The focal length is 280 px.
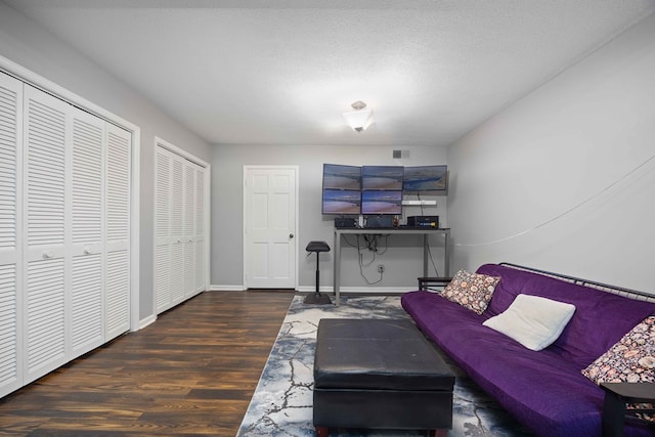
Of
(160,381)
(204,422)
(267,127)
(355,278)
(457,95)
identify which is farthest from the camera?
(355,278)

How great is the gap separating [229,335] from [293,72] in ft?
8.48

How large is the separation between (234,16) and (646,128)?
105 inches

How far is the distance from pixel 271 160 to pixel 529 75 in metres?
3.56

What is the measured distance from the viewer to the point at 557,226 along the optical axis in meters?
2.43

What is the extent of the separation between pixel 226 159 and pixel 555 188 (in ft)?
14.5

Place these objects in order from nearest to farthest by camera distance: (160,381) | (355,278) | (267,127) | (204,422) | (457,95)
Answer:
(204,422)
(160,381)
(457,95)
(267,127)
(355,278)

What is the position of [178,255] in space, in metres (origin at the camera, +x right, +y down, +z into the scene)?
(-2.00, 0.50, 3.83)

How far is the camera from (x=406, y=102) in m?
3.10

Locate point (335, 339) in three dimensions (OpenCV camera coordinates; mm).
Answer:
(50, 779, 1838)

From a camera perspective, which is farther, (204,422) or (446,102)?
(446,102)

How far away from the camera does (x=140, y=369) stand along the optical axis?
2199mm

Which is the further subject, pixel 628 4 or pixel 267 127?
pixel 267 127

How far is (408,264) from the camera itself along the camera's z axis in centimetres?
475

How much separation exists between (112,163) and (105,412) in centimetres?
204

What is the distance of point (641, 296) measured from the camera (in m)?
1.74

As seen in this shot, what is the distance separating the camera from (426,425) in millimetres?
1437

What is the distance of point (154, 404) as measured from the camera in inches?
70.3

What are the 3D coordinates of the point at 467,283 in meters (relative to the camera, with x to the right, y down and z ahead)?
(1.42, 0.67, 2.90)

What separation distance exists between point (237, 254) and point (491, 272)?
3691 millimetres

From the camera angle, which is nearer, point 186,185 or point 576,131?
point 576,131

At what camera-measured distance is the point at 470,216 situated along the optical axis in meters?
4.00

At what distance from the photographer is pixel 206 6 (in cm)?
173
